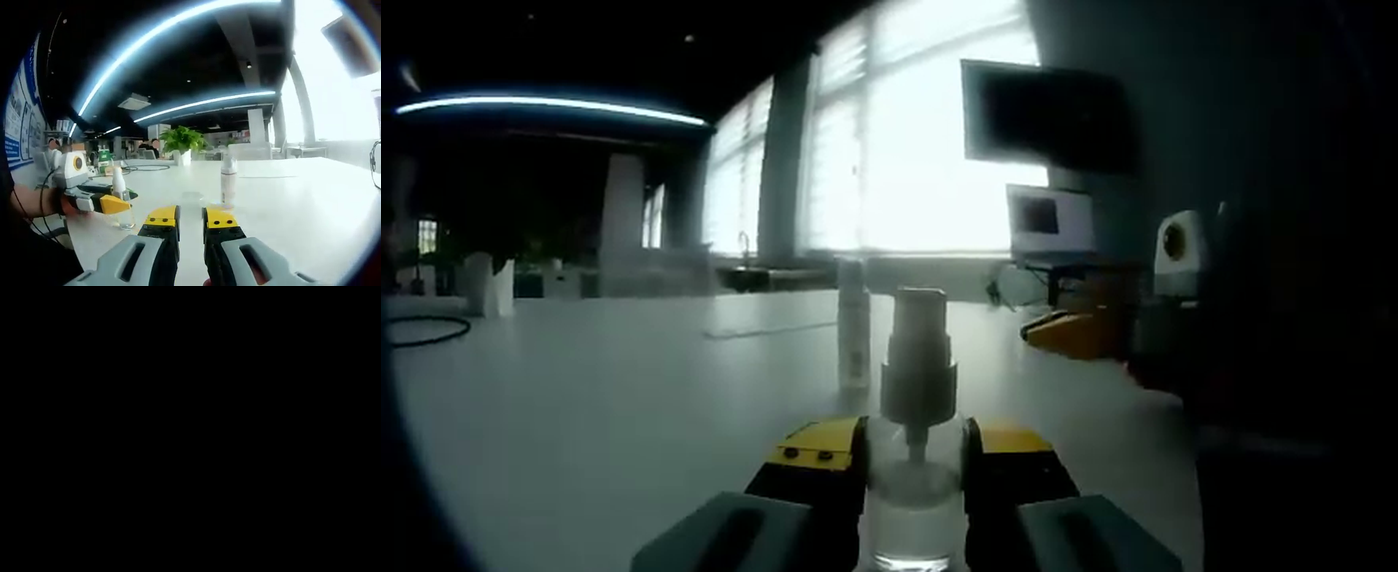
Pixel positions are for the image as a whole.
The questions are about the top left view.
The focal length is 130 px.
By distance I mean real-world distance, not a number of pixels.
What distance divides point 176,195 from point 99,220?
0.757 feet

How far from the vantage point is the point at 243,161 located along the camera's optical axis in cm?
99.8

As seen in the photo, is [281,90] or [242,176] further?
[281,90]

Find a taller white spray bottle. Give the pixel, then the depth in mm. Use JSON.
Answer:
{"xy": [228, 179], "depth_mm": 249}

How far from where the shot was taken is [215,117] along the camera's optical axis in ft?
17.717

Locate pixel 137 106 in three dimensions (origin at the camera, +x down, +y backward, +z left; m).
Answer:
(-1.403, -3.822, 2.018)

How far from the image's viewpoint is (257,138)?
4.698 m

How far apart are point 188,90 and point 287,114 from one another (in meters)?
3.023

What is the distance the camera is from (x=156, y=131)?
528.2 cm

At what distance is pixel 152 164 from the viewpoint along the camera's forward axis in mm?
1158

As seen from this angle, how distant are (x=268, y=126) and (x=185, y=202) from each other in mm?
5847

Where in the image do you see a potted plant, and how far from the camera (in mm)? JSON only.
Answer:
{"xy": [181, 139], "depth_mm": 918}

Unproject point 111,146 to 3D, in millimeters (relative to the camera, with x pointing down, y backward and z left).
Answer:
(-53, -4846, 3871)

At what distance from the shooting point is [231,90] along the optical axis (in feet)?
11.439

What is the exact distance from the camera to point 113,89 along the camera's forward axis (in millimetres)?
2741

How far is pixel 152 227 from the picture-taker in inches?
2.62

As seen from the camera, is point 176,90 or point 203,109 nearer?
point 176,90

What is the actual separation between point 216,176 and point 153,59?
8.766 feet

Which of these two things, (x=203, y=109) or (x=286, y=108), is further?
(x=203, y=109)
